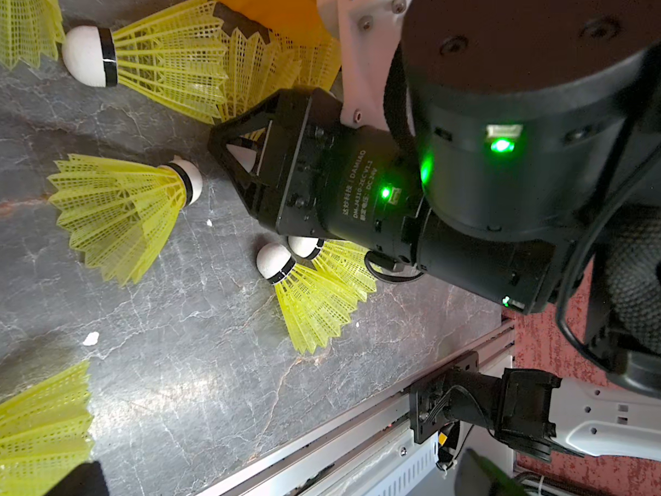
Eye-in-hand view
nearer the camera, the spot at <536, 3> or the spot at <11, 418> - The spot at <536, 3>.
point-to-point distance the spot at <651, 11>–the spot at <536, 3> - 0.9 in.
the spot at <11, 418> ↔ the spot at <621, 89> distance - 8.8 in.
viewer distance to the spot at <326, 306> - 11.3 in.
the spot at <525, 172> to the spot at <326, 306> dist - 8.0 in.
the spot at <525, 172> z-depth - 4.0 in.
